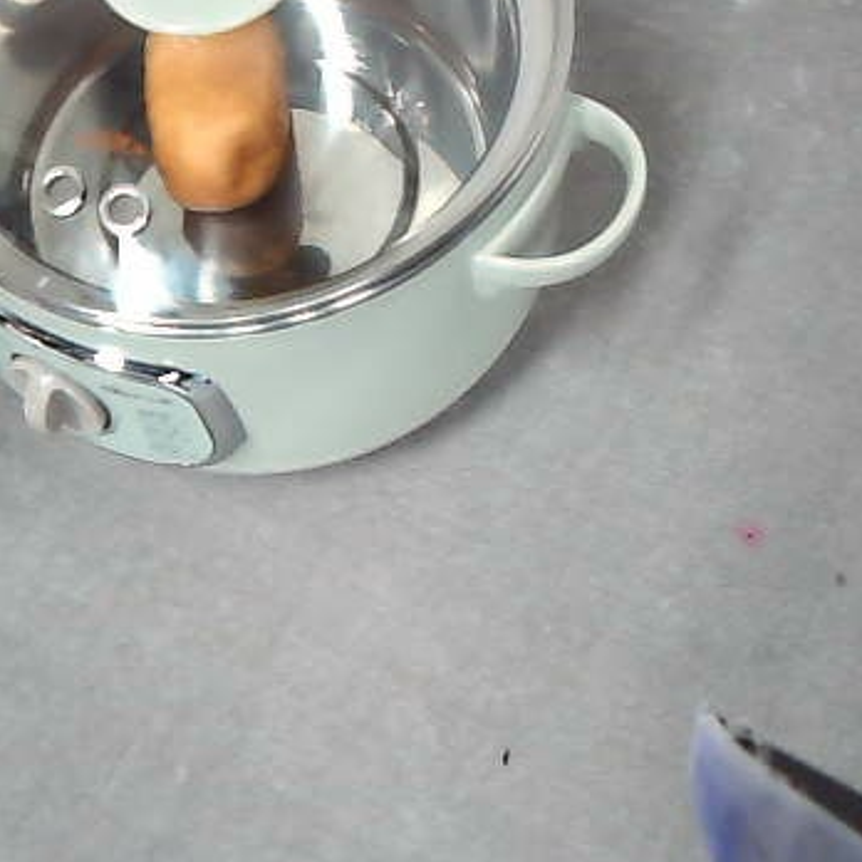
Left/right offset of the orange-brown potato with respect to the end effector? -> Left 4.0 cm
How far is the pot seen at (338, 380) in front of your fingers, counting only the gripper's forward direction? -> Approximately 26.0 cm
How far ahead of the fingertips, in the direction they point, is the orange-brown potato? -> Approximately 30.6 cm
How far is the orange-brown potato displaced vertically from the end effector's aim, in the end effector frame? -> Up 6.4 cm
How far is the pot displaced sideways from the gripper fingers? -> Right 0.3 cm
